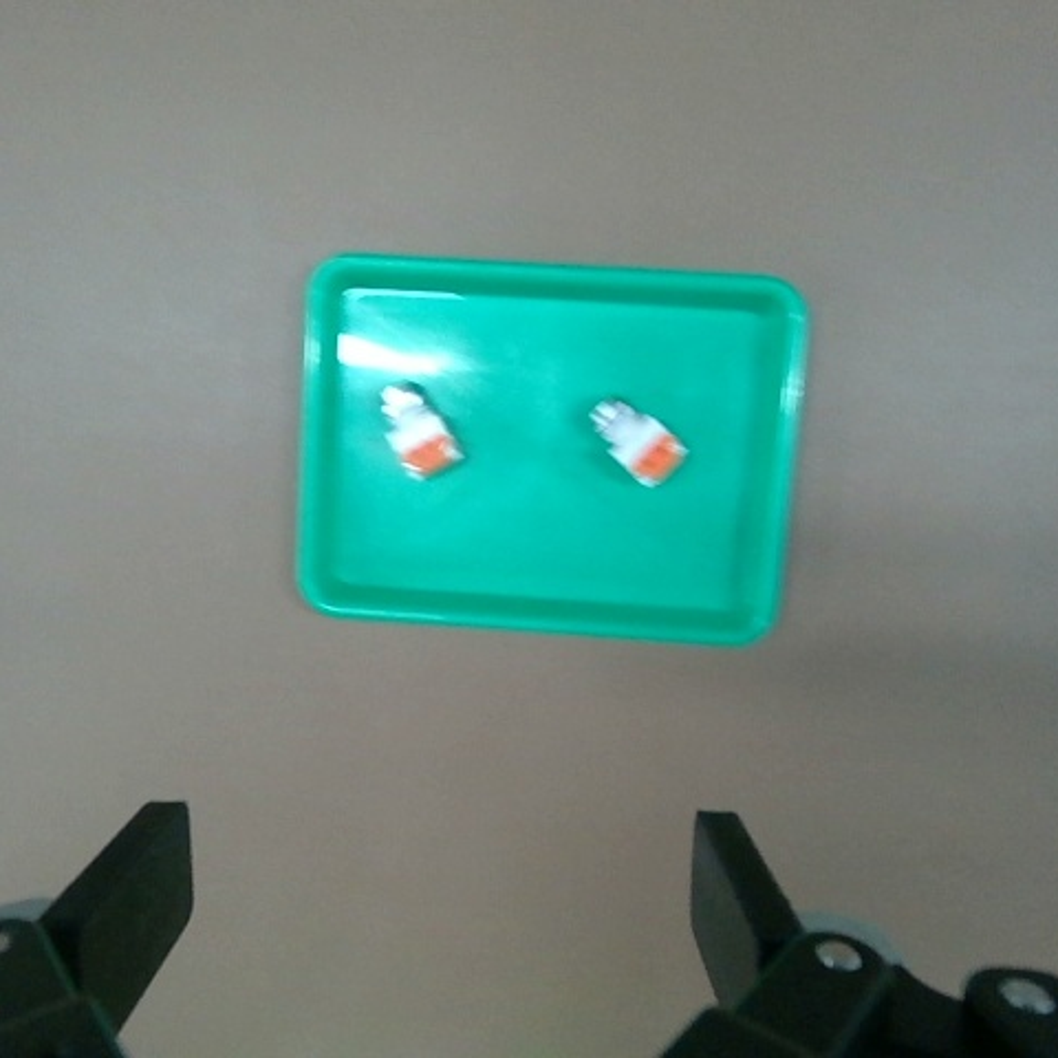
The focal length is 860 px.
Before I pick it up, is the green tray at (536, 538) wider than 70 centimeters?
No.
I'd like the distance from the camera to the green tray at (536, 538). In centimetres, please.
62.2 centimeters.
